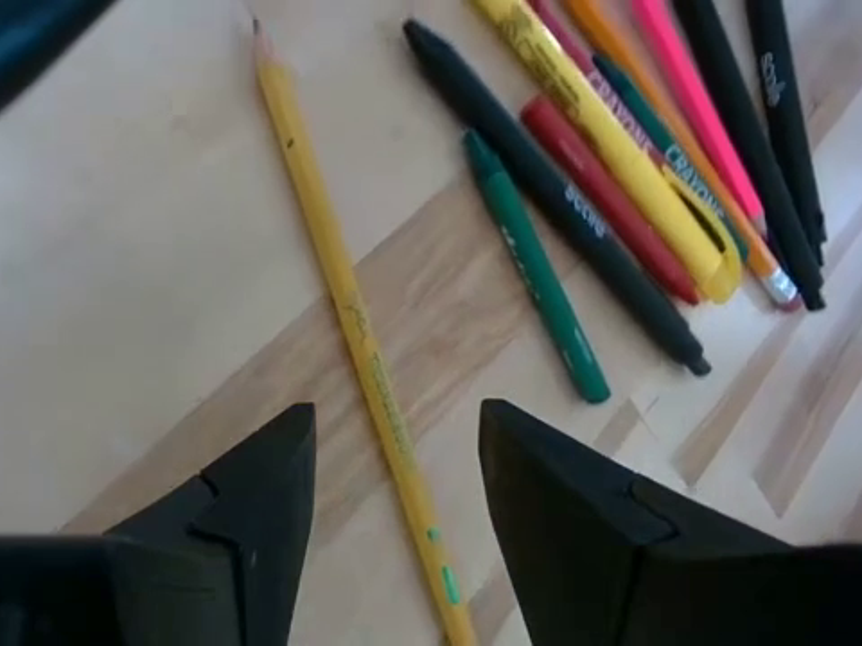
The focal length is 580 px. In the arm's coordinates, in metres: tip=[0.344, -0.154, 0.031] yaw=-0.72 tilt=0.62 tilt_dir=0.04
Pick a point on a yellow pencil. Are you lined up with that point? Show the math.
Yellow pencil: at (345, 325)
Spot straight below the gripper: (323, 416)
Error right in the picture ~ 0.005 m
Error up in the picture ~ 0.022 m
Picture right, in the arm's axes = (cos(yaw), sin(yaw)) = (cos(-0.72), sin(-0.72)) = (0.752, -0.659)
Picture up, in the arm's axes = (-sin(yaw), cos(yaw)) = (0.659, 0.752)
Move = error right * picture right + error up * picture up = 0.005 * (0.752, -0.659) + 0.022 * (0.659, 0.752) = (0.018, 0.013) m
Goal = tip + move = (0.344, -0.154) + (0.018, 0.013) = (0.362, -0.141) m
Distance to move = sqrt(0.018**2 + 0.013**2) = 0.022 m
Lined up (within 0.02 m)? 0.022 >= 0.02, so no
